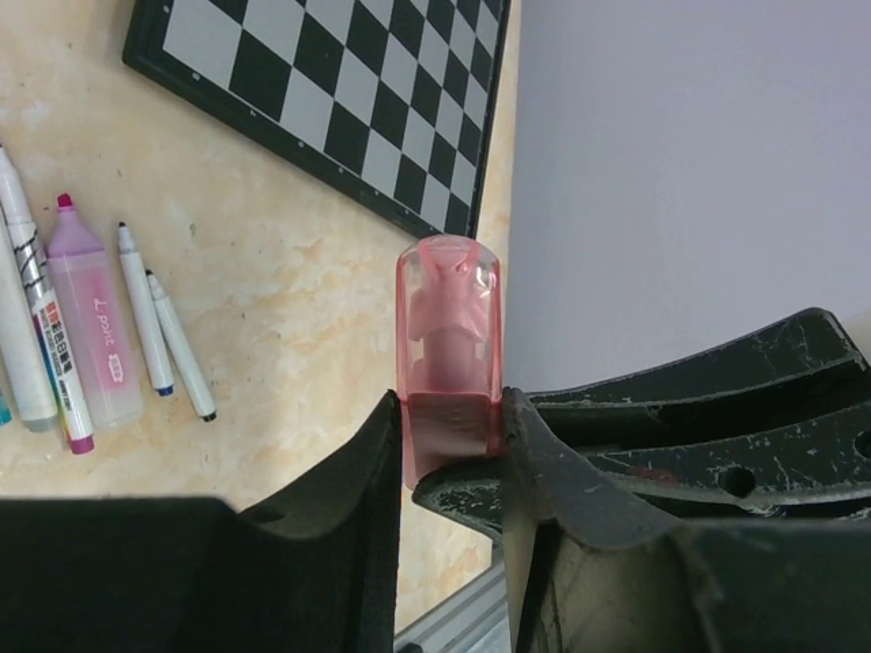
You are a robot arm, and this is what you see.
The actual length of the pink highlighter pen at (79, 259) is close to 10.3 cm.
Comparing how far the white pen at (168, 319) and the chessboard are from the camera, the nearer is the white pen.
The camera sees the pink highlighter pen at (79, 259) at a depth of 24.6 cm.
